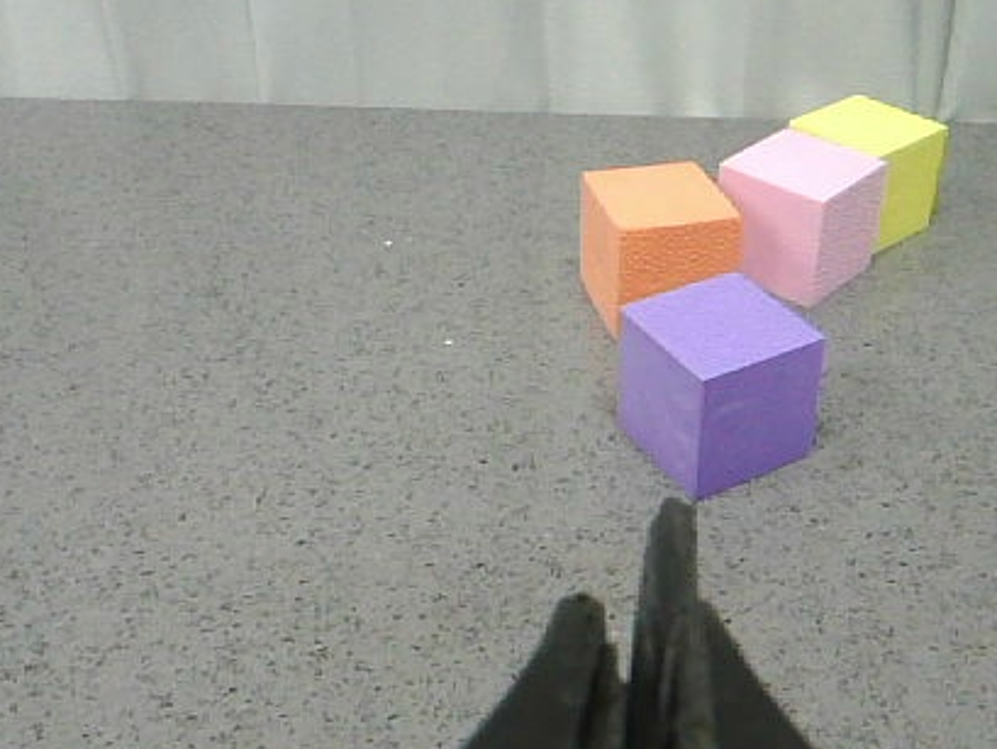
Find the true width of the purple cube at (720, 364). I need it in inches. about 3.5 in
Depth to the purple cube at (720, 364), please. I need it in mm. about 446 mm
